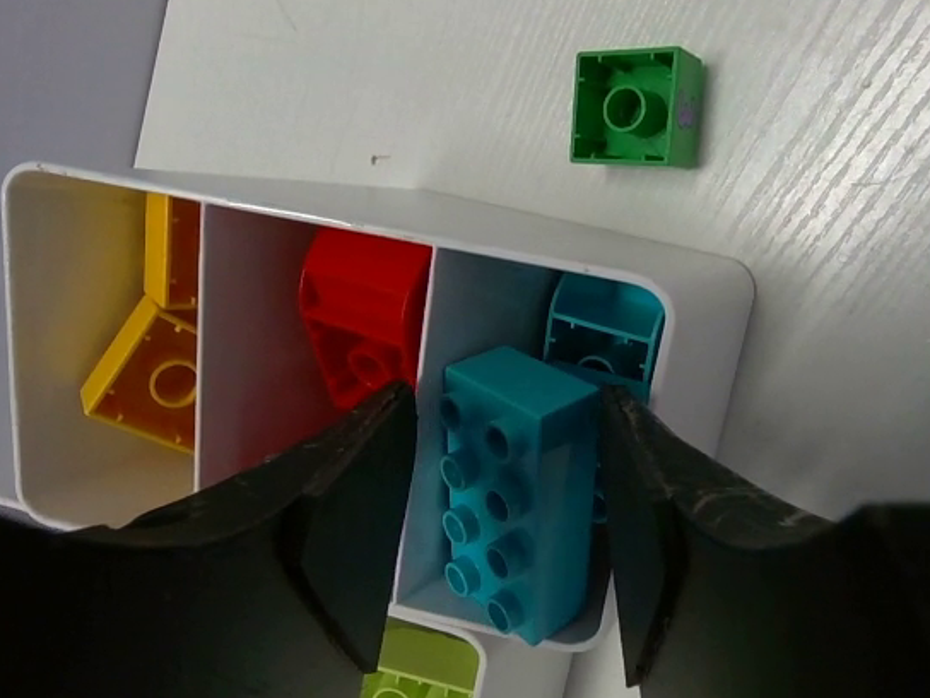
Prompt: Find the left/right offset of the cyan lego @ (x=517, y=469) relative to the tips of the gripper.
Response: 0.3 centimeters right.

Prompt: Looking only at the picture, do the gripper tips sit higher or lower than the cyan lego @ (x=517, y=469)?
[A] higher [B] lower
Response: [A]

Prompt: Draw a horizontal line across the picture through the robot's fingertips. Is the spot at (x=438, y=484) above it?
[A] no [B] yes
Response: [A]

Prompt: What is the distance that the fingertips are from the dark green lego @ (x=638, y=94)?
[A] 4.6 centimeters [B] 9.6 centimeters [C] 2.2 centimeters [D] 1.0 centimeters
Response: [B]

